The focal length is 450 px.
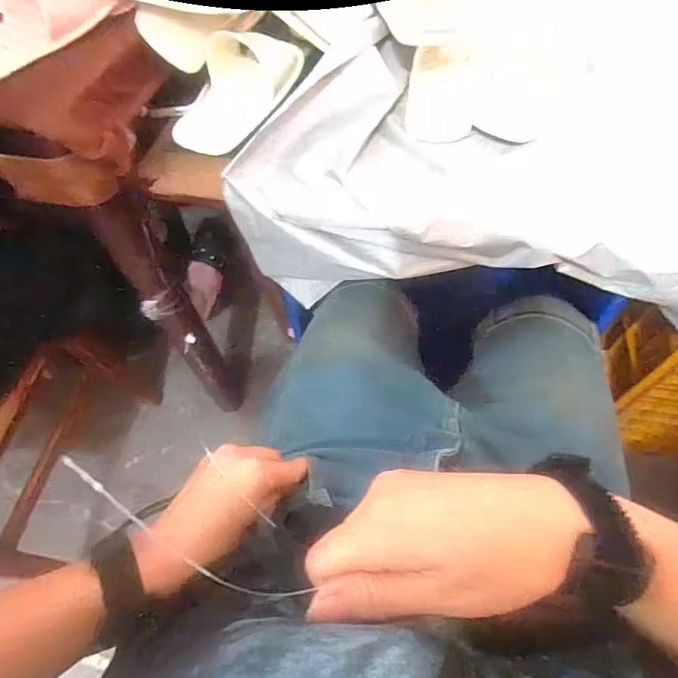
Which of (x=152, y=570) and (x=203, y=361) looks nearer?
(x=152, y=570)

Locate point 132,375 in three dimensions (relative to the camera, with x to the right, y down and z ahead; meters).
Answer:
(-0.463, 0.082, 1.001)

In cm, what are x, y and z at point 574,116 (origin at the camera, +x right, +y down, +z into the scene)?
(27.5, -26.0, 52.2)

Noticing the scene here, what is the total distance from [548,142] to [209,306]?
844 millimetres

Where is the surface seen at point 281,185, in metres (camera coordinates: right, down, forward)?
(-0.066, -0.174, 0.509)

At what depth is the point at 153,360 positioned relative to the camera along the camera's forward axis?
1.05m

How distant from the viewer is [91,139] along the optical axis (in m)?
0.45

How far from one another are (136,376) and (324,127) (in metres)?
0.74

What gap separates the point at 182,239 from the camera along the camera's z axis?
1047 mm

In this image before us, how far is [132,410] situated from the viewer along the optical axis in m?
1.01

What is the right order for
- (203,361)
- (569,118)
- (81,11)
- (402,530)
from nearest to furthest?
(402,530) < (81,11) < (569,118) < (203,361)

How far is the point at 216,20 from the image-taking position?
0.57m

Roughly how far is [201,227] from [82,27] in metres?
0.61

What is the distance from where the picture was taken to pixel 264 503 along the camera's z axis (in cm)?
33.0

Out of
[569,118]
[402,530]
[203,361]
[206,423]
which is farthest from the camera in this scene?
[206,423]

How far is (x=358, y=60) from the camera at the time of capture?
0.54 metres

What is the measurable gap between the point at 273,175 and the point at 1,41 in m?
0.30

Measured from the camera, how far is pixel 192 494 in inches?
12.22

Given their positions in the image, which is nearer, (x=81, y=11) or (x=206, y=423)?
(x=81, y=11)

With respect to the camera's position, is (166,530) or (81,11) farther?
(81,11)

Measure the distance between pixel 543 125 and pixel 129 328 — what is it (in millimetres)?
861

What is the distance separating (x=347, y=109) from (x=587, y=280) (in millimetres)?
340

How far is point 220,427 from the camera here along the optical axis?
3.984ft
